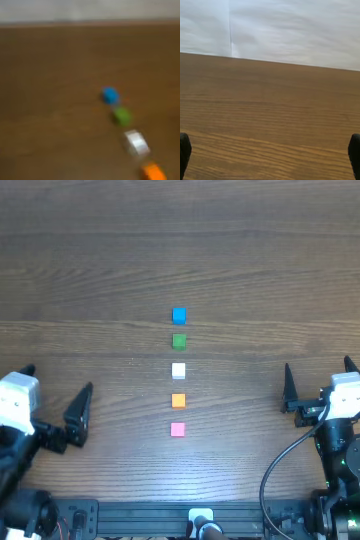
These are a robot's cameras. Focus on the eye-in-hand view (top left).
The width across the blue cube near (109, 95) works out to 40 mm.
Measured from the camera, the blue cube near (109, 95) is 434 mm away.
